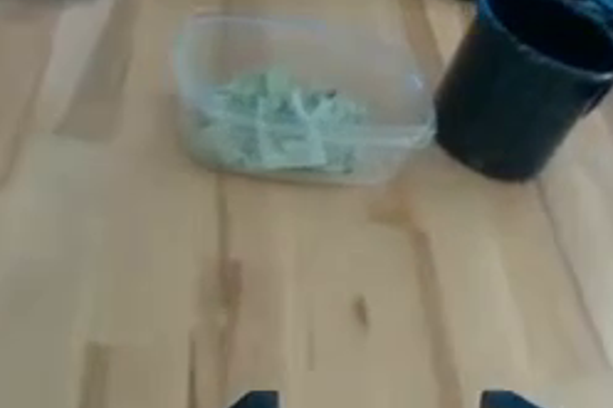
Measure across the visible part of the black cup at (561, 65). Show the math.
Physical size ≈ 11.3 cm
Endpoints: (537, 174), (576, 3)
Apparent size = √((576 - 537)² + (174 - 3)²) = 175 px
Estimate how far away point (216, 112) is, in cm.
41.6
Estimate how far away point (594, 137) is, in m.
0.59
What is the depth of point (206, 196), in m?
0.42
